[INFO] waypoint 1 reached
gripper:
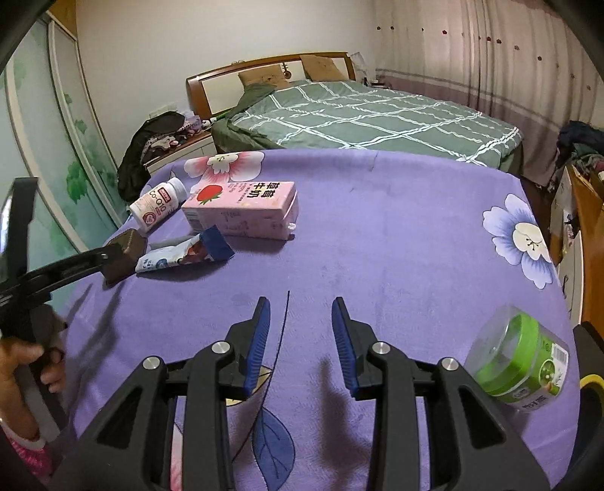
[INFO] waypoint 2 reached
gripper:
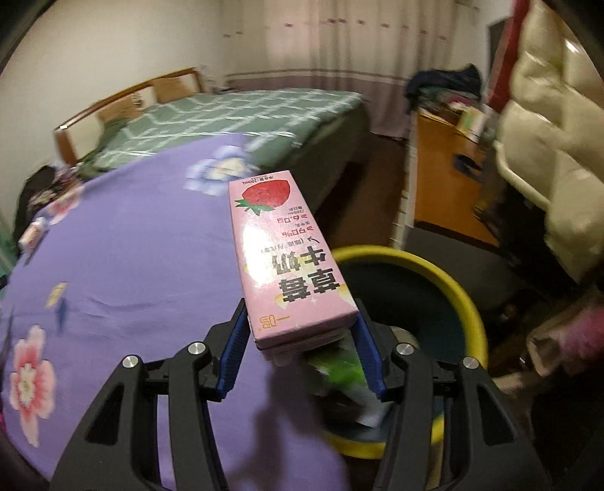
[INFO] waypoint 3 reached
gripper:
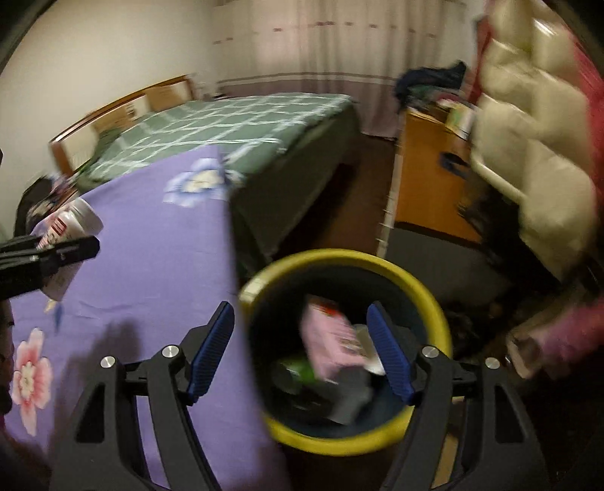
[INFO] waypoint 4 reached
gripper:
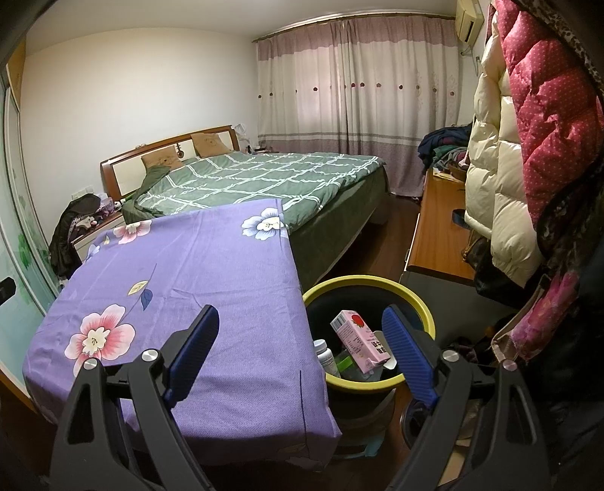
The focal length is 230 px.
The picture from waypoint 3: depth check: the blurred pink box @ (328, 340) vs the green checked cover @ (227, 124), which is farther The green checked cover is more distant.
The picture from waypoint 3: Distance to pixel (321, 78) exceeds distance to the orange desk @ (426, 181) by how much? Around 159.0 centimetres, I think.
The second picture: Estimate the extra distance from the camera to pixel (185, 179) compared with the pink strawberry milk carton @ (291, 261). 21.5 centimetres more distance.
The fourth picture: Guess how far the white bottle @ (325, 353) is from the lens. It's 36.3 centimetres away.
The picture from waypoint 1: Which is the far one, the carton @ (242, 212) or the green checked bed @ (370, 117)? The farther one is the green checked bed.
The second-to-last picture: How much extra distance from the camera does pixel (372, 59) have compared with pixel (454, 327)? Just about 129.9 centimetres.
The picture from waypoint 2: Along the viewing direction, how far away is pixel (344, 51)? 194.4 centimetres from the camera.
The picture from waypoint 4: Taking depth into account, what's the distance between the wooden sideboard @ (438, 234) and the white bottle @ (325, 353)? 69.4 centimetres or so.
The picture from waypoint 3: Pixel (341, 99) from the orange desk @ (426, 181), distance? Around 132.7 centimetres, point to point.
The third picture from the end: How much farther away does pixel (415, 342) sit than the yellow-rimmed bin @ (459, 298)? 7.6 centimetres more distance.
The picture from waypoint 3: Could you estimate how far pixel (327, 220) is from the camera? 148.3 centimetres.
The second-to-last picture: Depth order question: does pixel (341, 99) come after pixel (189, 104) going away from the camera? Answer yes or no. No.
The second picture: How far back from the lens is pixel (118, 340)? It's 14.8 centimetres away.
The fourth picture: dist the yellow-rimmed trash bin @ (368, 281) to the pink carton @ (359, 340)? Around 11.4 centimetres, point to point.
